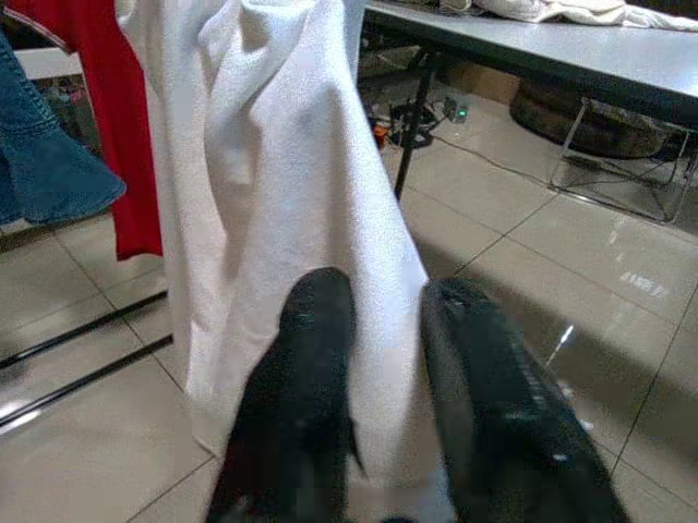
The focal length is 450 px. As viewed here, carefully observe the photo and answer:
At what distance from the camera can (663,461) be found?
0.867 metres

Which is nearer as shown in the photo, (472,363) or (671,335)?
(472,363)

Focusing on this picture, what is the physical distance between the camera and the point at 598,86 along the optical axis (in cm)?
46.6

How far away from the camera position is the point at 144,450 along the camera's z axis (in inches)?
31.12

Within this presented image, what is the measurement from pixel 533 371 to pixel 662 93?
495 millimetres

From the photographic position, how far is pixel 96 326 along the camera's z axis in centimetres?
94.9

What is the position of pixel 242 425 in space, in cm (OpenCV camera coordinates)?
(-1.5, 2.3, 6.1)

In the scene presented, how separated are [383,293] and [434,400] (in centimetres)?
2.6

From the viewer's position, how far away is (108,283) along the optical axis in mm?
1056

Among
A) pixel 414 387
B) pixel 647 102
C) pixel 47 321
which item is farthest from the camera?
pixel 47 321

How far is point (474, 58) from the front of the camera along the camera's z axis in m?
0.532

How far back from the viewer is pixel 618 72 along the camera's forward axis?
1.513ft

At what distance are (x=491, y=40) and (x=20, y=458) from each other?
0.979m

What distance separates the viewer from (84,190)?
0.576 meters

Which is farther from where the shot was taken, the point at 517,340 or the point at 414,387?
the point at 414,387

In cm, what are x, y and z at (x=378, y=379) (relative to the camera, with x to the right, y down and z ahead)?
(0.5, 2.4, 9.1)

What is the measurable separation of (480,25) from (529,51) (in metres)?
0.125

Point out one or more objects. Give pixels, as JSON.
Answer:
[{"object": "white shirt", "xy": [296, 163]}]
